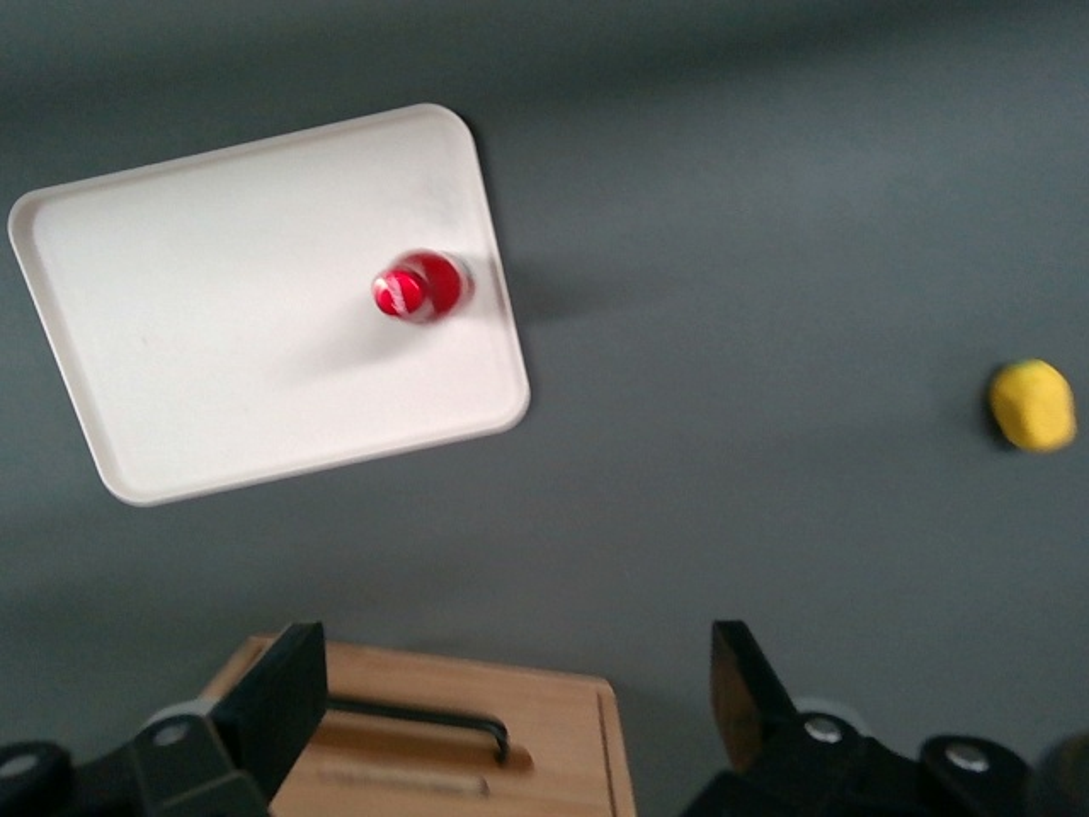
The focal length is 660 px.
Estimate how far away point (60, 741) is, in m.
0.615
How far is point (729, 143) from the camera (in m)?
0.527
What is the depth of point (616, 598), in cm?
60.8
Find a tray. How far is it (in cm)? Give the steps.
Location: (223, 341)
Edges: (55, 358), (500, 259)
Size in pixels = √((500 - 55)² + (358 - 259)²) = 456 px
Real size ≈ 38.0 cm
Distance from the camera = focal length · real size / size in pixels = 660 · 38.0 / 456 = 55.0 cm
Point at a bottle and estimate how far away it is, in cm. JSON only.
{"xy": [417, 286], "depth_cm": 36.3}
